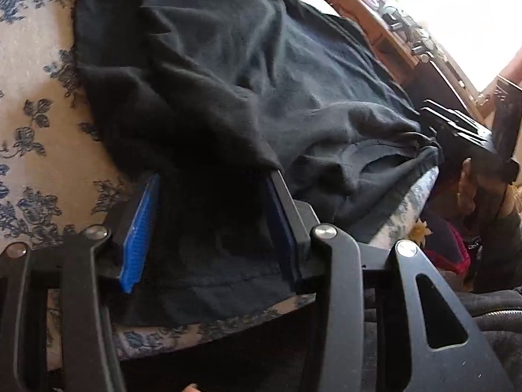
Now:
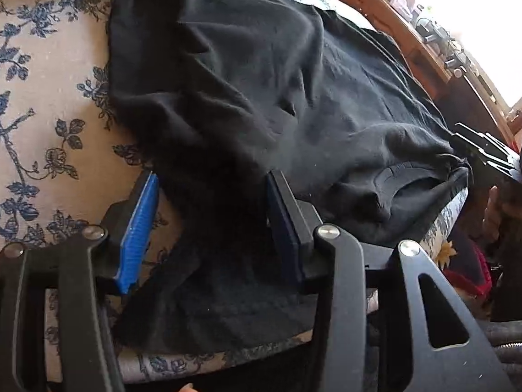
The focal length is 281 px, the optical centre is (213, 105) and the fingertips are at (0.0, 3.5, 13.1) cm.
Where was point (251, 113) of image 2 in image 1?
[214, 91]
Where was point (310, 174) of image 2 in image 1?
[274, 147]
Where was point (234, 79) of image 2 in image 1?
[197, 60]
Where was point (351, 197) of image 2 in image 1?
[316, 169]
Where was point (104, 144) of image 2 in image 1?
[70, 122]
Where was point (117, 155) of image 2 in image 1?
[83, 132]
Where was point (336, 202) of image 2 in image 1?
[302, 174]
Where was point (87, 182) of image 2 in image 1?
[55, 159]
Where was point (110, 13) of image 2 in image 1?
[75, 0]
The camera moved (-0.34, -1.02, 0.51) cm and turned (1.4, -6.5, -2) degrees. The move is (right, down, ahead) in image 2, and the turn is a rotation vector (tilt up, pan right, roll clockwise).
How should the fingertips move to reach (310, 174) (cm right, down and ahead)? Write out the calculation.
In image 1: (274, 147)
Lens distortion: too large to triangulate
Depth ≈ 16.1 cm
Right of the camera ≈ 5.9 cm
Down from the camera ≈ 4.2 cm
Offset = (right, down, depth) - fingertips = (5.9, 4.2, 16.1) - (0.0, 3.5, 13.1) = (5.9, 0.7, 3.0) cm
If I closed now, would that point be between the fingertips? no
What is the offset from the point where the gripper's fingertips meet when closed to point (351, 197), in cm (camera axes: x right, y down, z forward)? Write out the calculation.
In image 1: (316, 169)
Lens distortion: too large to triangulate
Depth ≈ 15.6 cm
Right of the camera ≈ 8.7 cm
Down from the camera ≈ 5.8 cm
Offset = (right, down, depth) - fingertips = (8.7, 5.8, 15.6) - (0.0, 3.5, 13.1) = (8.7, 2.3, 2.5) cm
If I closed now, would that point be between the fingertips? no
